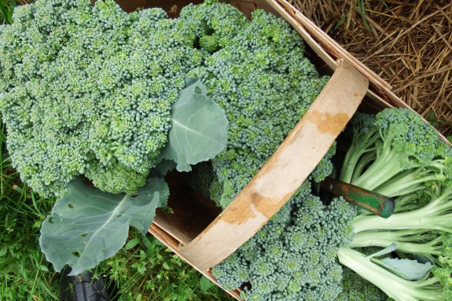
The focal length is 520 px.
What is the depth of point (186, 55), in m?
0.654
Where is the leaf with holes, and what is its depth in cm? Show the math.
Location: (96, 222)
Edges: (42, 249), (167, 188)
Apparent size = √((167 - 42)² + (249 - 188)²) = 139 px
Actual size ≈ 17.1 cm
Depth = focal length · actual size / apparent size = 520 · 17.1 / 139 = 64.0 cm
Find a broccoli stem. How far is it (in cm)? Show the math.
Location: (401, 240)
Edges: (354, 238), (441, 244)
Apparent size = √((441 - 354)² + (244 - 238)²) = 87 px
Actual size ≈ 12.1 cm
Depth = focal length · actual size / apparent size = 520 · 12.1 / 87 = 72.3 cm
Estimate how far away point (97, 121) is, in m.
0.634
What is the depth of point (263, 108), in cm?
65.8
